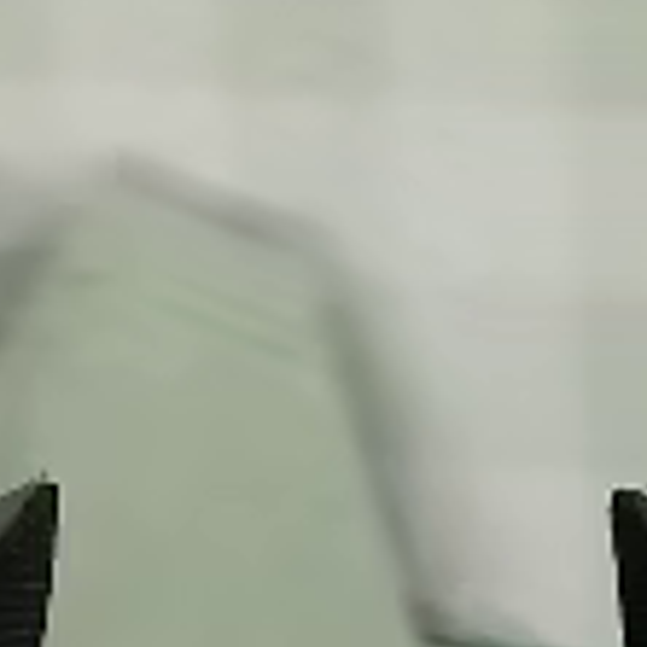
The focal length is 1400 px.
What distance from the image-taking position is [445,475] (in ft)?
1.029

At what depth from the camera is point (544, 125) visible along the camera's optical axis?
311mm

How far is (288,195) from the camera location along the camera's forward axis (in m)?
0.317

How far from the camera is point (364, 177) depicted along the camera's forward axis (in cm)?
31.5

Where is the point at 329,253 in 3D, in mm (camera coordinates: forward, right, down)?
(315, 1, -16)

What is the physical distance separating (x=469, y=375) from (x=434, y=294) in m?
0.020

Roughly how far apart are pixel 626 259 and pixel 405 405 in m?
0.059

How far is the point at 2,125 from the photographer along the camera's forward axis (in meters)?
0.324

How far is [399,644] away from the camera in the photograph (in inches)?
12.40

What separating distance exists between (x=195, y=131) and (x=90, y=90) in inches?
1.03

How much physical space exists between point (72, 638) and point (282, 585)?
50 mm

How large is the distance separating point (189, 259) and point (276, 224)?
0.070ft

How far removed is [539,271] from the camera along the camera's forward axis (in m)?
0.310

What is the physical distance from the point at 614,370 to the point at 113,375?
113mm

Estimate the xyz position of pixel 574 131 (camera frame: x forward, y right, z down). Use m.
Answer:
(0.311, 0.056, -0.043)

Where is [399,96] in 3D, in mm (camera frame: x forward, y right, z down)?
(315, 17, -51)

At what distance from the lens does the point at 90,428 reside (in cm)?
32.1

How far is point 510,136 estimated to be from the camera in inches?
12.29
